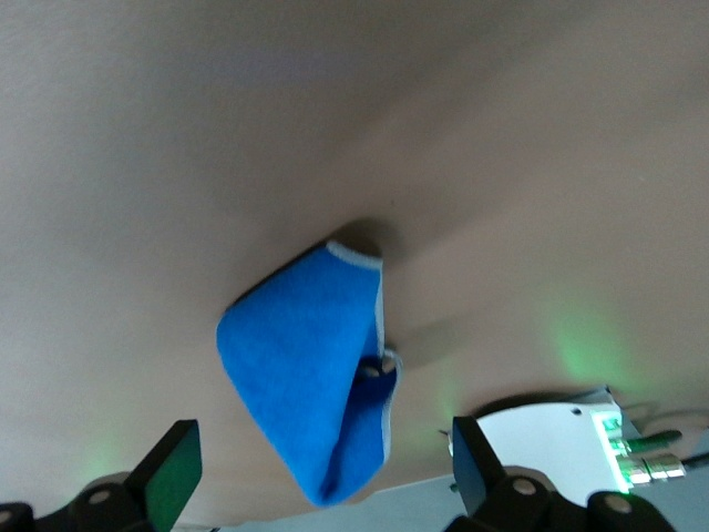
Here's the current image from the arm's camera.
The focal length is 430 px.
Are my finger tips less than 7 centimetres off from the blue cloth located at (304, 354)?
no

